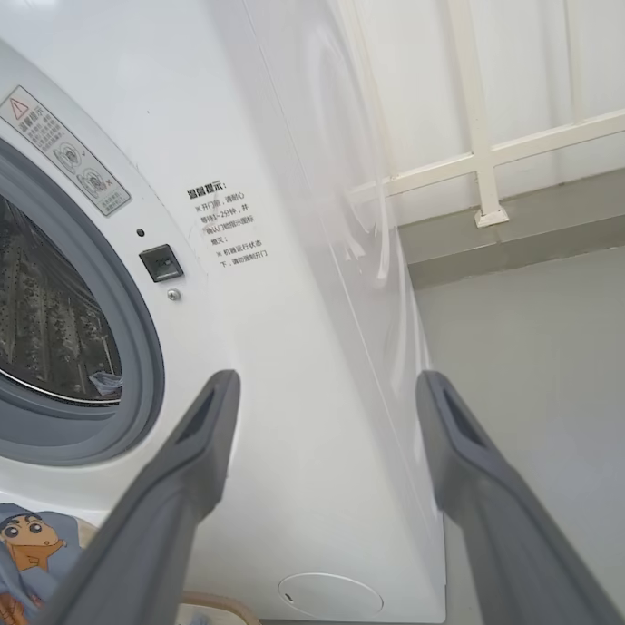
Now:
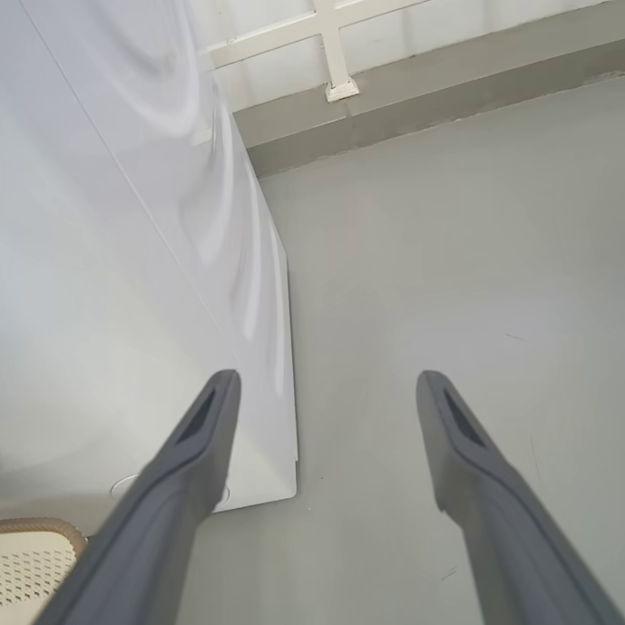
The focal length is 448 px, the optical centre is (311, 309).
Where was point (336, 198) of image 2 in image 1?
[484, 317]
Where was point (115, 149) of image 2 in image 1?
[357, 316]
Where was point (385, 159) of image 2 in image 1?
[533, 282]
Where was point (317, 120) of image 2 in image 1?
[468, 244]
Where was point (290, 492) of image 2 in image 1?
[441, 616]
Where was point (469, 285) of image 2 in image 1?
out of view
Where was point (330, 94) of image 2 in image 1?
[480, 221]
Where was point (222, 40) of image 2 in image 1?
[386, 175]
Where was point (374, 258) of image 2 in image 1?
[524, 384]
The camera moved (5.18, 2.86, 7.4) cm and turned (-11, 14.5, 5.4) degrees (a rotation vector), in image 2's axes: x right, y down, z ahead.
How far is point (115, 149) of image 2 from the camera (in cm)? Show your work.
Match in image 1: (357, 316)
Lens distortion: small
Corrected for the turn = (357, 316) rotated by (11, -14.5, -5.4) degrees = (239, 230)
Shift in x = 239 - 115 = 124 px
Pixels from centre = 239 - 311 = -72 px
Depth = (focal length * move right - pixels from centre * move ahead) / shift = (448 * 5.18 - (-72) * 7.4) / 124 = (2320.64 - (-532.8)) / 124 = 2853.44 / 124 = 23.0 cm
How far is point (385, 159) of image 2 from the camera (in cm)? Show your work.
Match in image 1: (533, 282)
Lens distortion: small
Corrected for the turn = (533, 282) rotated by (11, -14.5, -5.4) degrees = (403, 185)
Shift in y = 185 - 159 = 26 px
Pixels from centre = 185 - 309 = -124 px
Depth = (focal length * move down - pixels from centre * move ahead) / shift = (448 * 2.86 - (-124) * 7.4) / 26 = (1281.28 - (-917.6)) / 26 = 2198.88 / 26 = 84.6 cm
